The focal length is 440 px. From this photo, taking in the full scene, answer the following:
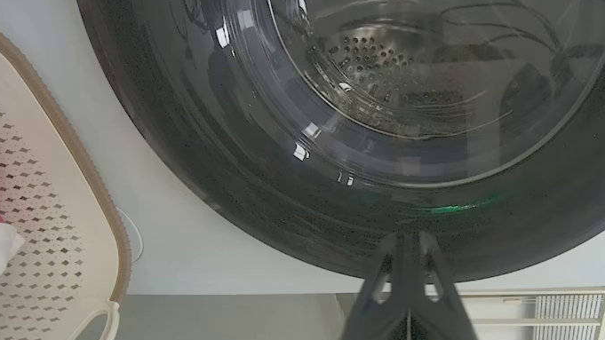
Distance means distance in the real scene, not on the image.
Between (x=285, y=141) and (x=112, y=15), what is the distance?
154mm

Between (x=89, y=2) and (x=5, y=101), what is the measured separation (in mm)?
145

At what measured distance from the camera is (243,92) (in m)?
0.374

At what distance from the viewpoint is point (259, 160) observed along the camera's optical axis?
1.264 feet

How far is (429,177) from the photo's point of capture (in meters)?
0.381

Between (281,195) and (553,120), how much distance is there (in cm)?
23.8

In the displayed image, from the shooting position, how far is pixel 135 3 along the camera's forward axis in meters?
0.339

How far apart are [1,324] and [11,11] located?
27.5 centimetres

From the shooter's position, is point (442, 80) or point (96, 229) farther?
point (96, 229)

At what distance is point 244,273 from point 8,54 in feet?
0.965

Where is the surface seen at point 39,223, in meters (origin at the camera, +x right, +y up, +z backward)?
(-0.253, -0.053, -0.491)

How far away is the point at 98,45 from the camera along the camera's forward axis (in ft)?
1.215

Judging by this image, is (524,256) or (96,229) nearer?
(524,256)

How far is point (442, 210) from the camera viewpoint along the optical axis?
0.372m

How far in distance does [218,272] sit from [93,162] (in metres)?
0.171

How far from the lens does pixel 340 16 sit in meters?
0.367

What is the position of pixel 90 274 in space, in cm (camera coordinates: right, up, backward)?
(-20.5, -10.4, -48.5)

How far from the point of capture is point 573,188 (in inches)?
12.61

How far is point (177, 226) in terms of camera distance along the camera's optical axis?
19.83 inches

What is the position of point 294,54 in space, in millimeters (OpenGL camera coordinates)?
(-6, 99, -386)
